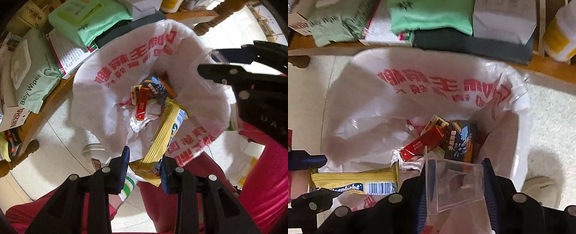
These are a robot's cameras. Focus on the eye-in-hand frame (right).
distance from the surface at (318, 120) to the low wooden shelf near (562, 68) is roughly 620 millimetres
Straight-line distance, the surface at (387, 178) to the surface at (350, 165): 117 millimetres.
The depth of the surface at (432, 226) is 216 millimetres.
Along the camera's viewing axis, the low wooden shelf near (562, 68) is 190 millimetres out.
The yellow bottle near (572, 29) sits 126 millimetres from the camera.
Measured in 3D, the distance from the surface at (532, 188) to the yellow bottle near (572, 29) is 300 millimetres.
